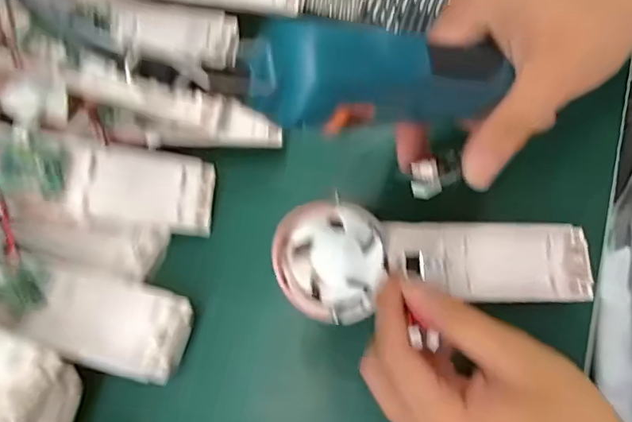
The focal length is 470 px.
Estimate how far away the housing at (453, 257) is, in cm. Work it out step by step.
Edge pixels: (271, 263), (589, 263)
True size ≈ 18.0 cm
Apparent size = 589 - 271 = 318 px
Depth = focal length × true size / apparent size = 470 × 18.0 / 318 = 26.6 cm
